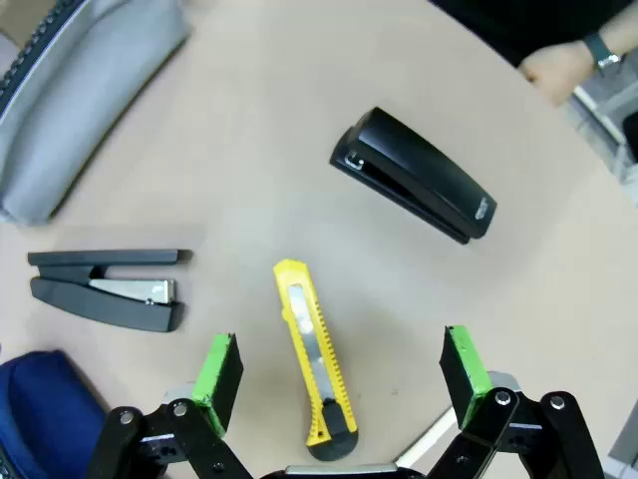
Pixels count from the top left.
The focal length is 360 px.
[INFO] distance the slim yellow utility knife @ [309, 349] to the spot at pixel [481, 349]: 0.14 m.
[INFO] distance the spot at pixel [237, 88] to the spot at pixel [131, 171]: 0.10 m.
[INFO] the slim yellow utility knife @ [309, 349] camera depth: 0.24 m.
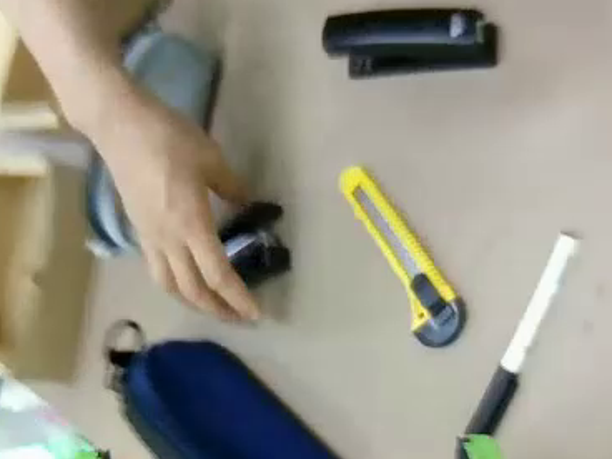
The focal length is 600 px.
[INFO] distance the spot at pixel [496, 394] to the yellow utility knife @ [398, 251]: 0.12 m.
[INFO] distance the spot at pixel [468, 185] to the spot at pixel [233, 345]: 0.23 m.
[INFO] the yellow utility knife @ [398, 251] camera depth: 0.42 m.
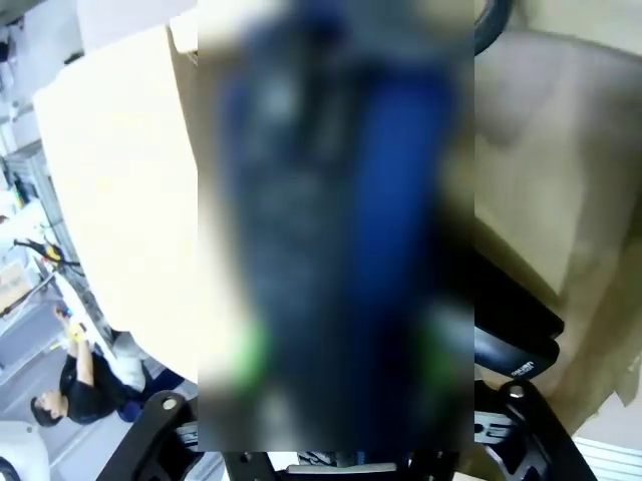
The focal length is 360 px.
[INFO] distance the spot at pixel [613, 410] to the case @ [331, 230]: 0.27 m.
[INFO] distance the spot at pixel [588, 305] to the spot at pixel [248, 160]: 0.20 m.
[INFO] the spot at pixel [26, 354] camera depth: 3.45 m.
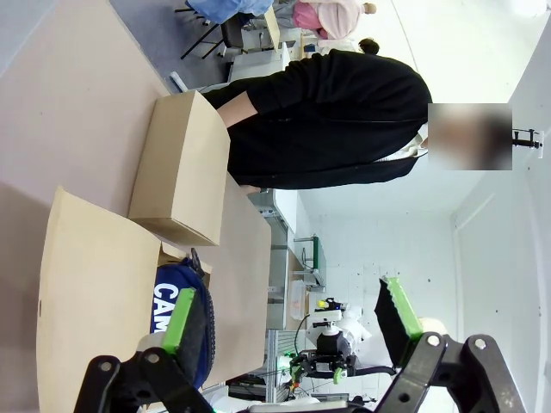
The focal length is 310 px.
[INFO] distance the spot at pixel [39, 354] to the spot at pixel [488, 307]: 3.67 m.
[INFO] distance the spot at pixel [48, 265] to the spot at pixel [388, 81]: 0.78 m.
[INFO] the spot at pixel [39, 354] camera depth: 0.19 m.
